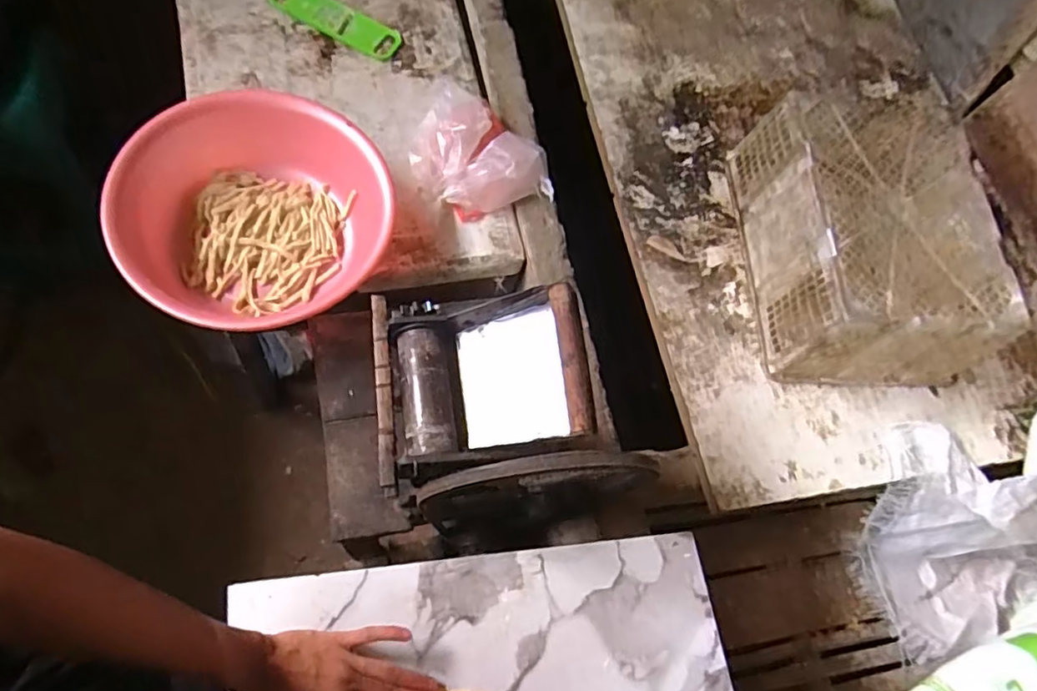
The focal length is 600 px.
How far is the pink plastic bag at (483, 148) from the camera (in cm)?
106.3
